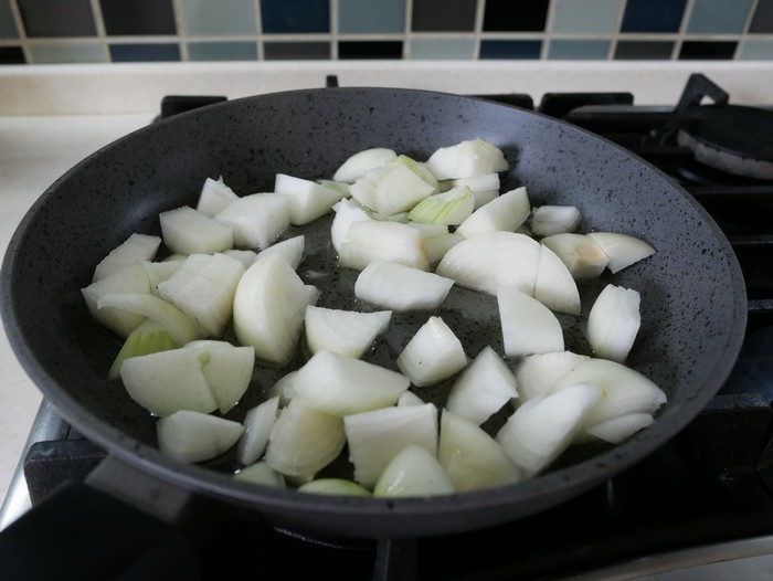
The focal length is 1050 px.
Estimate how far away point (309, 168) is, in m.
0.601
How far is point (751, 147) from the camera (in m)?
0.589
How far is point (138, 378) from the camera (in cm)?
45.8
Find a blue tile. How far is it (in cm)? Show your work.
Pixel: (144, 52)
Endpoints: (110, 53), (179, 52)
Span in the image = sqrt((179 - 110)**2 + (53 - 52)**2) = 69 px
True span ~ 4.3 cm
Distance from the camera = focal length * true span / span in the image = 1050 * 4.3 / 69 = 65.4 cm
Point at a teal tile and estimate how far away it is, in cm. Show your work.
Pixel: (67, 52)
Endpoints: (30, 52), (106, 53)
Span in the image = sqrt((106 - 30)**2 + (53 - 52)**2) = 76 px
True span ~ 4.7 cm
Distance from the camera = focal length * true span / span in the image = 1050 * 4.7 / 76 = 64.9 cm
